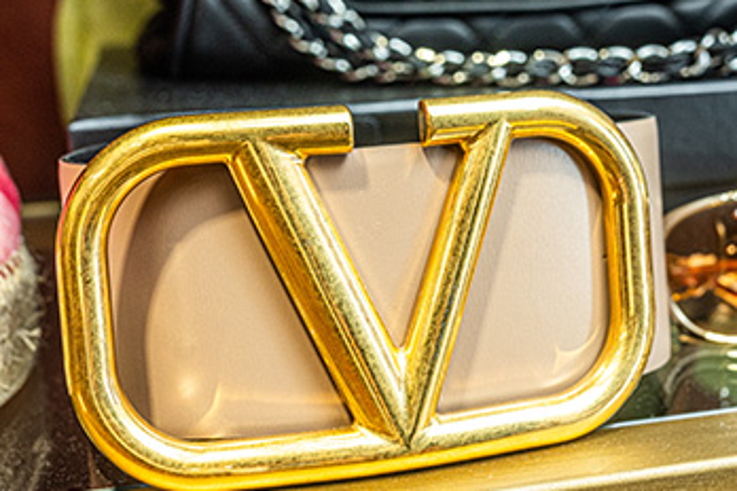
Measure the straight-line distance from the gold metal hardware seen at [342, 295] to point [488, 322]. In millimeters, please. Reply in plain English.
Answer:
Around 38 mm, point to point.
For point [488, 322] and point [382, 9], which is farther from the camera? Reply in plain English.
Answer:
Point [382, 9] is deeper.
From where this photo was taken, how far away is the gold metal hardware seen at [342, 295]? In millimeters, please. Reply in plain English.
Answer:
The depth is 372 mm.
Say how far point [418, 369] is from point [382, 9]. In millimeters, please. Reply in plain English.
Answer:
It comes to 181 mm.
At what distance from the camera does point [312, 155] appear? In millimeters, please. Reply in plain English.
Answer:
It's 373 mm away.
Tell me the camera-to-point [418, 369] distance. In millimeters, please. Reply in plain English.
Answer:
The depth is 378 mm.
